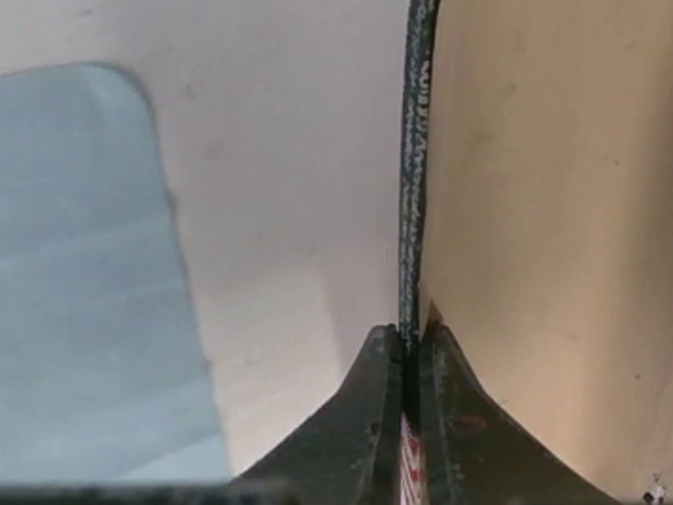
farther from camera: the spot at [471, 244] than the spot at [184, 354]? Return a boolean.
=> False
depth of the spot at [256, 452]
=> 0.189 m
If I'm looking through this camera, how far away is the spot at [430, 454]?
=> 0.086 m
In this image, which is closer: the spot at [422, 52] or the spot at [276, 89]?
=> The spot at [422, 52]
